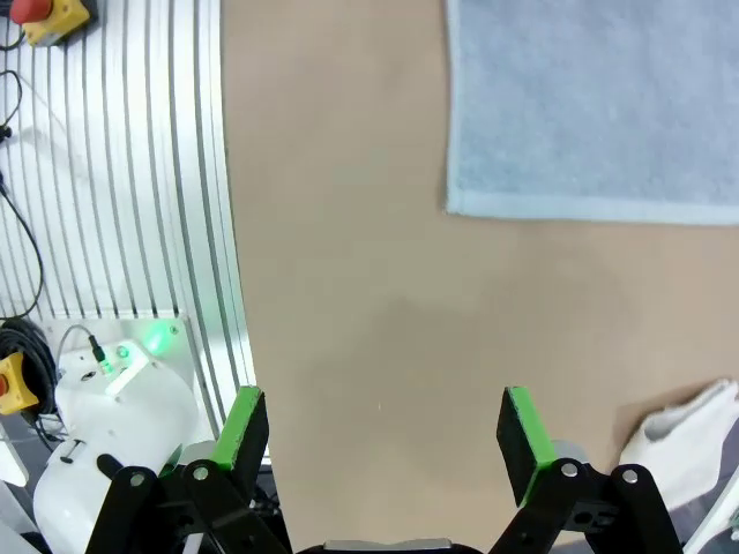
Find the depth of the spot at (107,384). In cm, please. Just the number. 40.5
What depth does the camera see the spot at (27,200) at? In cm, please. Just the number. 40.5
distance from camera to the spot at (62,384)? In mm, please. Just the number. 426
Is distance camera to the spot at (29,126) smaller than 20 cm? no
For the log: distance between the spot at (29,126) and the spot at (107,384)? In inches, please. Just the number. 13.5
